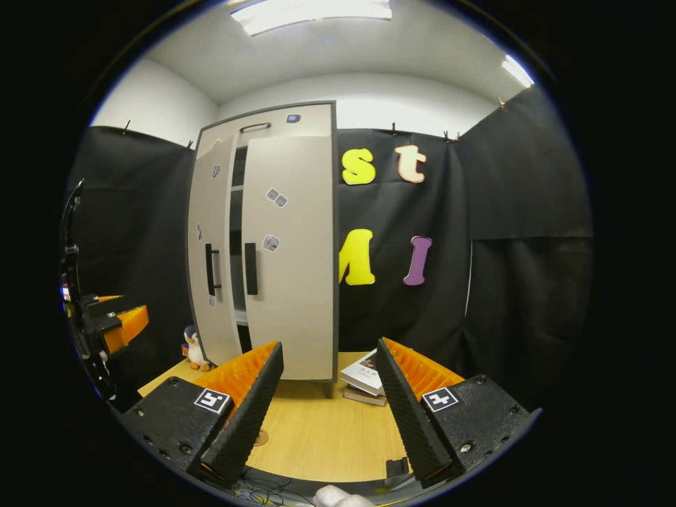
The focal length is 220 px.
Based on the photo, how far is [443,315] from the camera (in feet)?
3.517

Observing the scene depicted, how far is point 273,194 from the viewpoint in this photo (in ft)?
1.589

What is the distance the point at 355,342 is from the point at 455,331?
0.630 meters

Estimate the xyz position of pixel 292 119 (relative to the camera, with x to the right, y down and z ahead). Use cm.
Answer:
(-11.8, -44.2, 47.2)

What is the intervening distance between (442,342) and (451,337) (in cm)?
6.9

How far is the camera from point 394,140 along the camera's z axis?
3.374 ft

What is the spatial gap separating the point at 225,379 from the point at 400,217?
1084 millimetres

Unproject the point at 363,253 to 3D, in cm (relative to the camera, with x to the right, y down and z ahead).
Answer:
(12.7, 0.1, 105.4)

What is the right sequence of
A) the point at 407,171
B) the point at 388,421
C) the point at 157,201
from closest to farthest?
the point at 388,421 < the point at 157,201 < the point at 407,171

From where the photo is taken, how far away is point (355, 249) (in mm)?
1052

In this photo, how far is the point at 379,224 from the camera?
1.051 metres

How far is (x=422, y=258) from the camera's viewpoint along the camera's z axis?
1.066 meters

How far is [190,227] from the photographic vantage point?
539 millimetres

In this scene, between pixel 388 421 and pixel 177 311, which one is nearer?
pixel 388 421

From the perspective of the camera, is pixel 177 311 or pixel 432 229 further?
pixel 432 229

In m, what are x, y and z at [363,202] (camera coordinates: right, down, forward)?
(0.131, -0.293, 1.046)

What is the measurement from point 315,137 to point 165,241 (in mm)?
815

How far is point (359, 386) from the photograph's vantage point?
53.6 centimetres

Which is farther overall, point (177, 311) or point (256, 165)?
point (177, 311)

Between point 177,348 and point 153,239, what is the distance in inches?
26.11

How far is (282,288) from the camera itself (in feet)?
1.646

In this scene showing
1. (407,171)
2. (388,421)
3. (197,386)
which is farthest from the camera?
(407,171)

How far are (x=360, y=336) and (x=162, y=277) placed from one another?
3.567 ft
